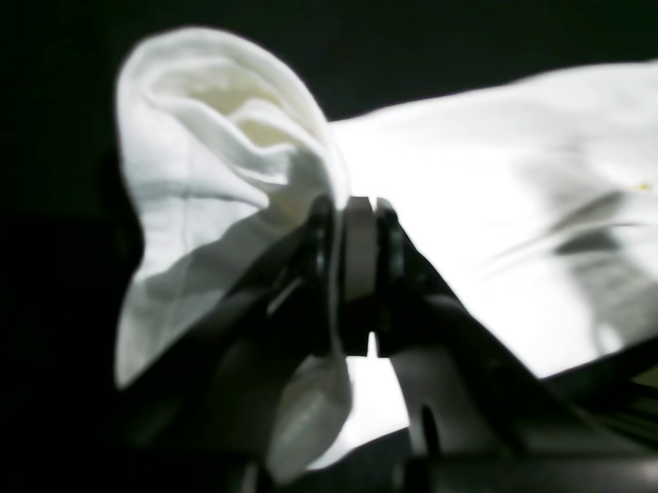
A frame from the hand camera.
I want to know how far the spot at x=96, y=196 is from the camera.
8.0 in

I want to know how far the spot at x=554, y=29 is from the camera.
11.1 in

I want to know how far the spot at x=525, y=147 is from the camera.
10.2 in

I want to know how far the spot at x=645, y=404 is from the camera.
9.7 in

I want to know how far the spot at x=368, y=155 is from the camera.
9.3 in

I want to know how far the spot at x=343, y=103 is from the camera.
9.4 in

